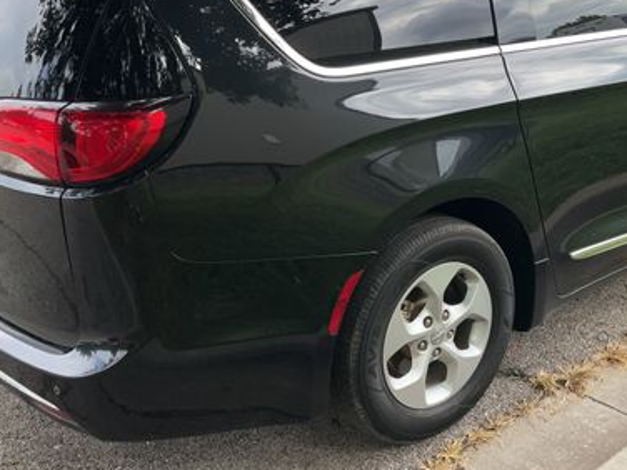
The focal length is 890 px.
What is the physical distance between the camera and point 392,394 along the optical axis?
2.74 meters

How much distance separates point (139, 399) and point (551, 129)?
1.55 m

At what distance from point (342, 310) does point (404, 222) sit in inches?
12.3

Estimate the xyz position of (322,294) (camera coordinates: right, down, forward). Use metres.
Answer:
(0.03, 0.16, 2.45)

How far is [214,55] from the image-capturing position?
7.31ft

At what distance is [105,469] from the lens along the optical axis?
2938 mm

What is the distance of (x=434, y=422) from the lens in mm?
2869

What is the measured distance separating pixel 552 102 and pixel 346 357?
109cm

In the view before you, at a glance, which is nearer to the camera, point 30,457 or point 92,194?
point 92,194

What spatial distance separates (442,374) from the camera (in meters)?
2.94

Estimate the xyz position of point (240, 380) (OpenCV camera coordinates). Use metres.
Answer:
(-0.19, 0.40, 2.44)

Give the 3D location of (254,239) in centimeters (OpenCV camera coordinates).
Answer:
(-15, 1, 232)

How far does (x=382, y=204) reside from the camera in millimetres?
2482

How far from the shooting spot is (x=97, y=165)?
2167mm

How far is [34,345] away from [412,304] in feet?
3.61

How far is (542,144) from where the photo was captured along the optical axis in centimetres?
287

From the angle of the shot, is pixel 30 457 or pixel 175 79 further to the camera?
pixel 30 457

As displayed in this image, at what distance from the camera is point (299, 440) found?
119 inches

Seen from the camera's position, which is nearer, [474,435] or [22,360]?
[22,360]

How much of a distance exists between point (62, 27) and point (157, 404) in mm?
986

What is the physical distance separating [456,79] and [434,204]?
392mm
